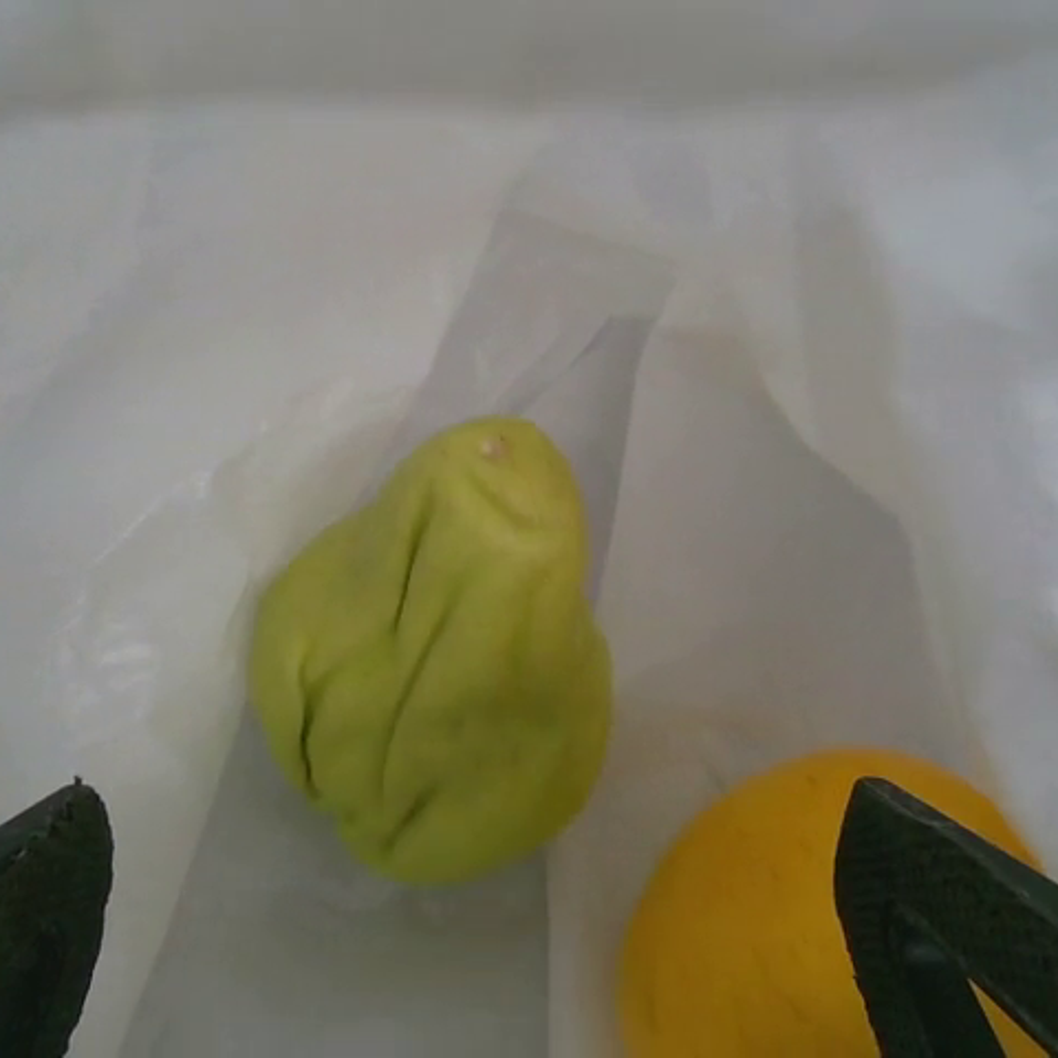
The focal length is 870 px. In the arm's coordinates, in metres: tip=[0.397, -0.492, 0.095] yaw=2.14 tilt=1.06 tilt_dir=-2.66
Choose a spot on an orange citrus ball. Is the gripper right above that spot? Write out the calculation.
Orange citrus ball: at (737, 968)
Spot straight below the gripper: (409, 939)
Error right in the image ≈ 0.045 m
Error up in the image ≈ -0.010 m
Image right, in the arm's axes = (cos(yaw), sin(yaw)) = (cos(2.14), sin(2.14)) = (-0.539, 0.842)
Image up, in the arm's axes = (-sin(yaw), cos(yaw)) = (-0.842, -0.539)
Move = error right * image right + error up * image up = 0.045 * (-0.539, 0.842) + (-0.010) * (-0.842, -0.539) = (-0.016, 0.043) m
Target = tip + move = (0.397, -0.492) + (-0.016, 0.043) = (0.381, -0.449) m
Distance to move = sqrt((-0.016)^2 + 0.043^2) = 0.046 m
Lined up (within 0.02 m)? 0.046 >= 0.02, so no
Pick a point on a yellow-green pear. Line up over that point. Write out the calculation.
Yellow-green pear: at (433, 666)
Spot straight below the gripper: (409, 939)
Error right in the image ≈ -0.001 m
Error up in the image ≈ 0.034 m
Image right, in the arm's axes = (cos(yaw), sin(yaw)) = (cos(2.14), sin(2.14)) = (-0.539, 0.842)
Image up, in the arm's axes = (-sin(yaw), cos(yaw)) = (-0.842, -0.539)
Move = error right * image right + error up * image up = -0.001 * (-0.539, 0.842) + 0.034 * (-0.842, -0.539) = (-0.028, -0.019) m
Target = tip + move = (0.397, -0.492) + (-0.028, -0.019) = (0.369, -0.511) m
Distance to move = sqrt((-0.028)^2 + (-0.019)^2) = 0.034 m
Lined up to begin with (within 0.02 m)? 0.034 >= 0.02, so no
